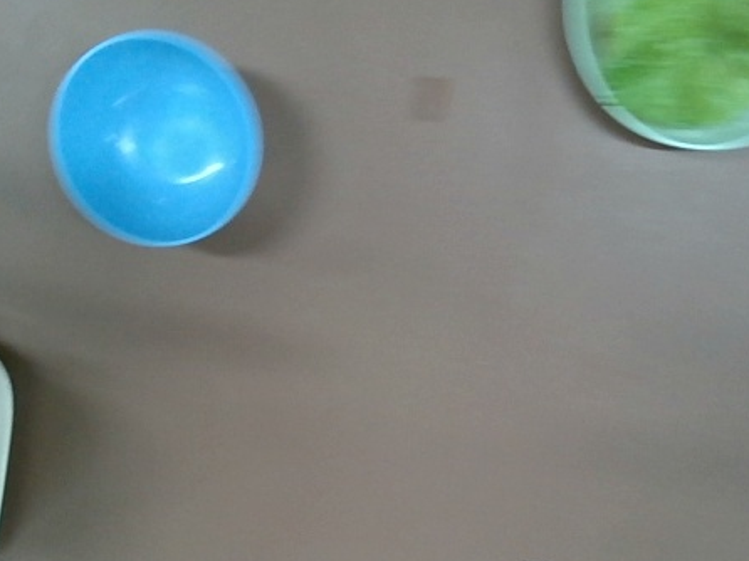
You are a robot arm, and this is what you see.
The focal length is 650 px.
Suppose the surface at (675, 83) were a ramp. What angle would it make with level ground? about 7 deg
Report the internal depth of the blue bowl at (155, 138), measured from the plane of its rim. about 5 cm
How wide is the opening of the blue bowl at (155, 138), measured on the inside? about 12 cm
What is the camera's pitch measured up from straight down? about 10 deg
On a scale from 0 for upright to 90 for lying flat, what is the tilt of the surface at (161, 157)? about 85 deg
